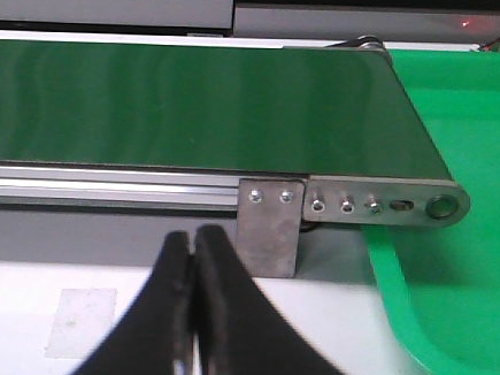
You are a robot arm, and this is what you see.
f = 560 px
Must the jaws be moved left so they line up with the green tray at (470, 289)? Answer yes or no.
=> no
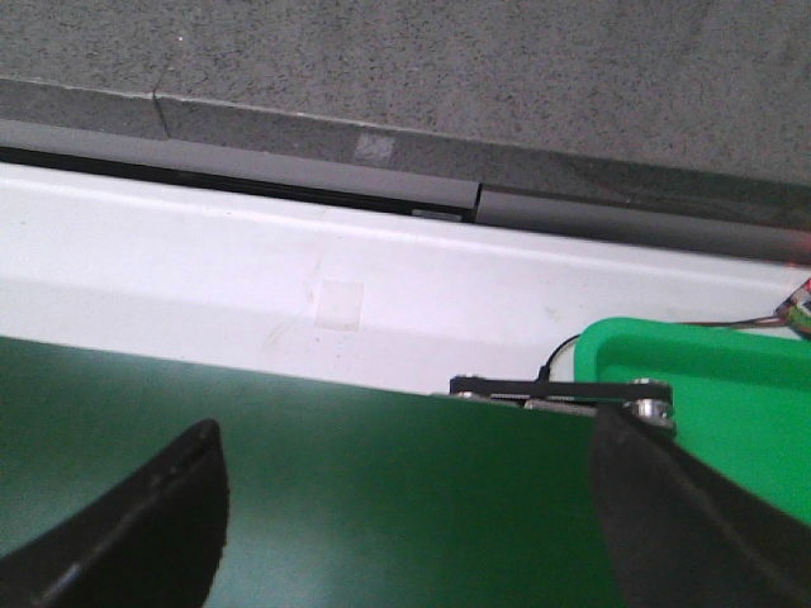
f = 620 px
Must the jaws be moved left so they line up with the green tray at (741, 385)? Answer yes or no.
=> no
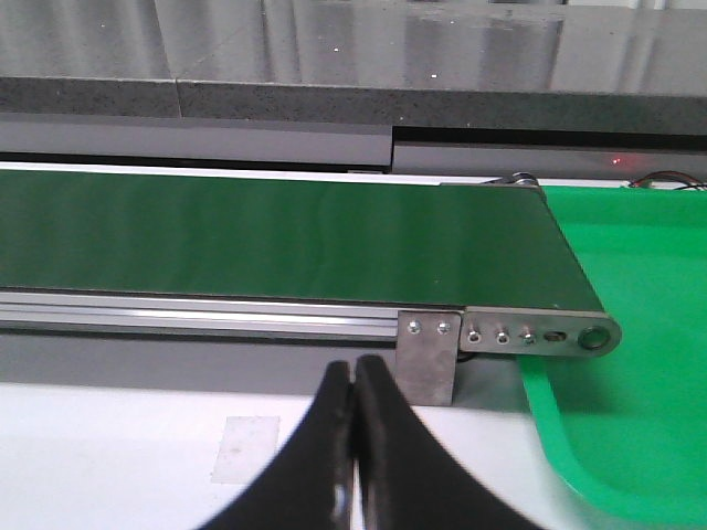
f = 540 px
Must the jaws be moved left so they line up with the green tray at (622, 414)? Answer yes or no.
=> no
